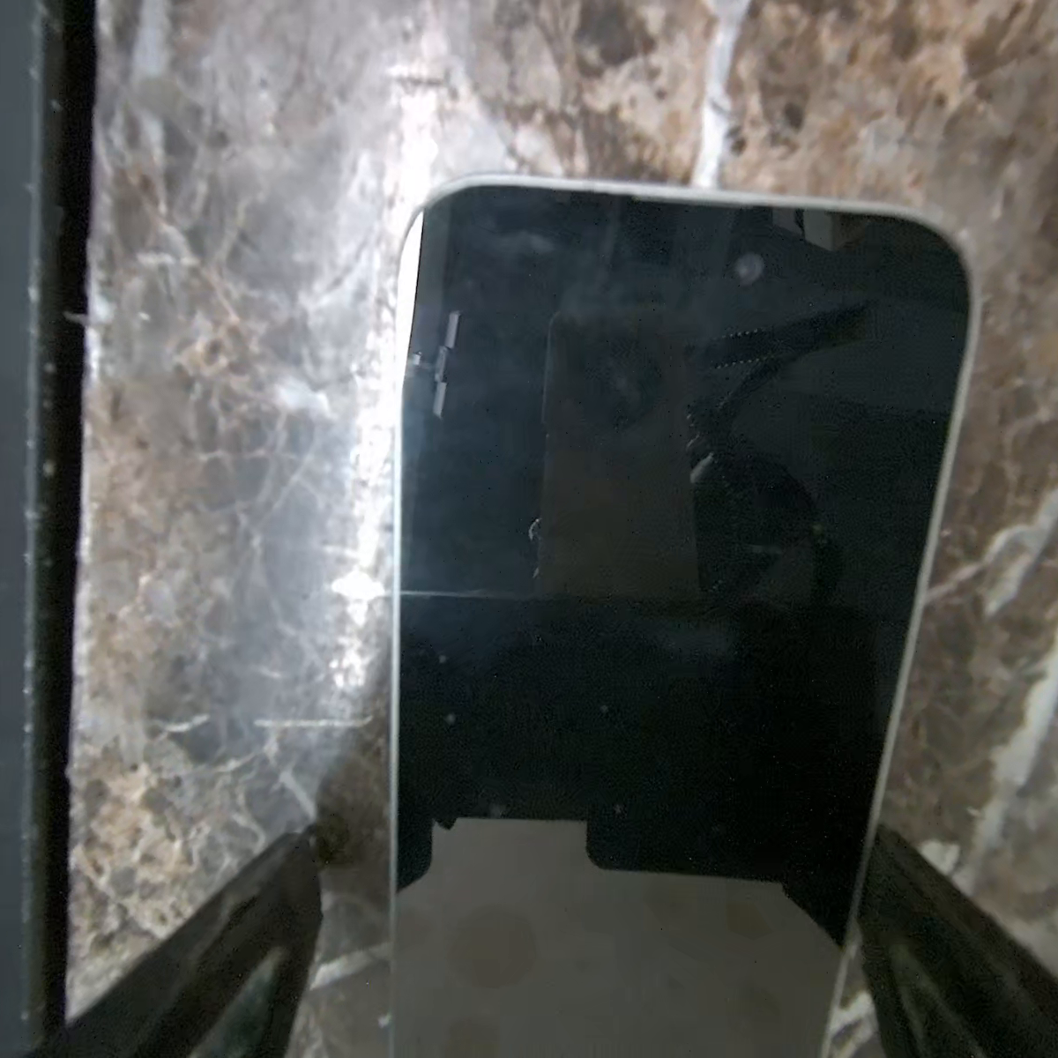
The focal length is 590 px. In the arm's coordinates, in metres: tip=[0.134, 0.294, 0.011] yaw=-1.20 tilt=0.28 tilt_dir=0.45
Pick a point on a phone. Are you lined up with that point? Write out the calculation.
Phone: pixel (687, 372)
Going straight down, the gripper lands at: (578, 862)
Error right in the image ≈ 0.015 m
Error up in the image ≈ 0.071 m
Image right, in the arm's axes = (cos(yaw), sin(yaw)) = (cos(-1.20), sin(-1.20)) = (0.362, -0.932)
Image up, in the arm's axes = (-sin(yaw), cos(yaw)) = (0.932, 0.362)
Move = error right · image right + error up · image up = 0.015 · (0.362, -0.932) + 0.071 · (0.932, 0.362) = (0.072, 0.012) m
Goal = tip + move = (0.134, 0.294) + (0.072, 0.012) = (0.206, 0.306) m
Length of the move = √(0.072² + 0.012²) = 0.073 m
Lined up (within 0.02 m)? 0.073 ≥ 0.02, so no
